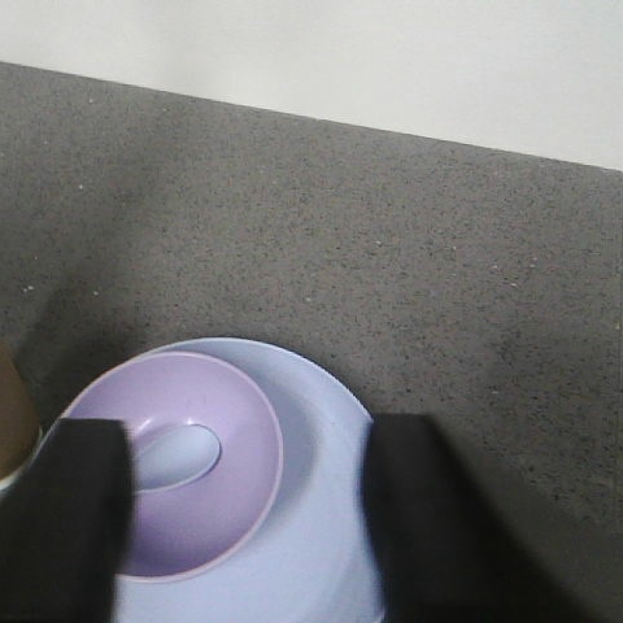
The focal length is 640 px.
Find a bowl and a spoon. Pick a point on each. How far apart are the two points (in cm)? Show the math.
Bowl: pixel (188, 526), depth ≈ 38.2 cm
Spoon: pixel (183, 454), depth ≈ 40.7 cm
Difference across the image ≈ 3.6 cm
Depth difference = 40.7 - 38.2 = 2.5 cm
Total distance = sqrt(difference across the image^2 + depth difference^2) = sqrt(3.6^2 + 2.5^2) = 4.4 cm
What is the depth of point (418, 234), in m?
0.529
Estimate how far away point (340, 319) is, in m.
0.482
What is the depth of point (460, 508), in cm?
8.6
